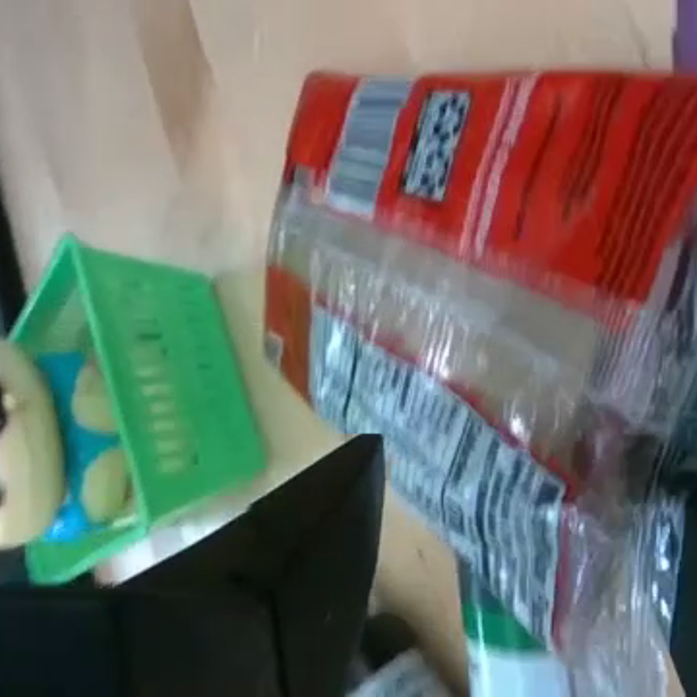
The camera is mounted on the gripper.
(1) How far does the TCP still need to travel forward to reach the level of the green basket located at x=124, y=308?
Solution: Around 12.1 centimeters forward.
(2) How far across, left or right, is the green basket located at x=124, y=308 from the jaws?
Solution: About 12.6 centimeters to the left.
